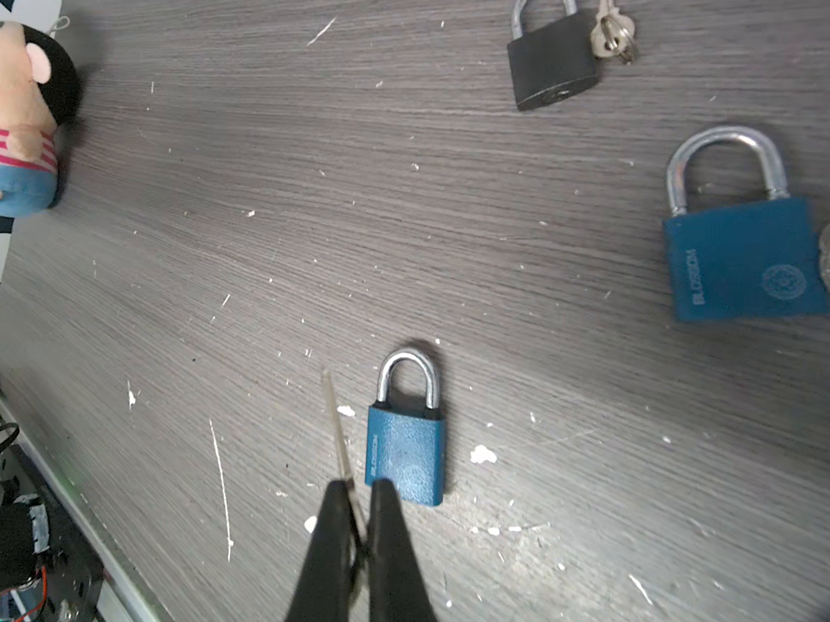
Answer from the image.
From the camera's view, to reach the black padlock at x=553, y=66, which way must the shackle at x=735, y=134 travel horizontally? left
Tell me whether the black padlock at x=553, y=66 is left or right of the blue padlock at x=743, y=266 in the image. left
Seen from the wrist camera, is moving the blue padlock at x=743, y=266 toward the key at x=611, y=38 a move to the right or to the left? left
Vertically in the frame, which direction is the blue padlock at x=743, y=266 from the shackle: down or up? down
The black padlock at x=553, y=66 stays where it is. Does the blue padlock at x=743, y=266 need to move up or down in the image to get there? up
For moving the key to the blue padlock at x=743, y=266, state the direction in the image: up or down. down
